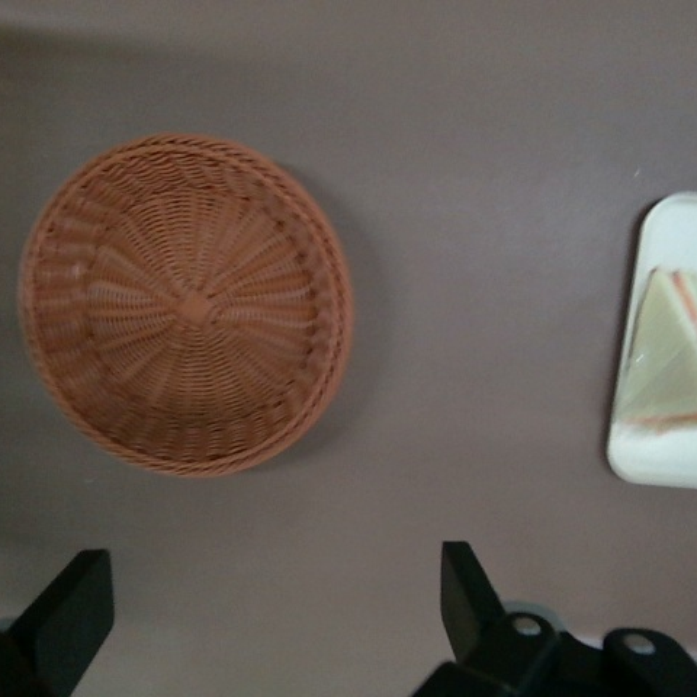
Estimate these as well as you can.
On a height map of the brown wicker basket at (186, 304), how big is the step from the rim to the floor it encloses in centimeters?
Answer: 4.4
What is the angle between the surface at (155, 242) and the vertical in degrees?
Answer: 89
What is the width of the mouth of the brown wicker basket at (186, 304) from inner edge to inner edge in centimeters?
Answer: 27.4
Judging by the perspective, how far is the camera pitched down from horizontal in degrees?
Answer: 81
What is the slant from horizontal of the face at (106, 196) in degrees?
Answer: 56
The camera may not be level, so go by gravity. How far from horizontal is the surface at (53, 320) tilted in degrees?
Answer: 55
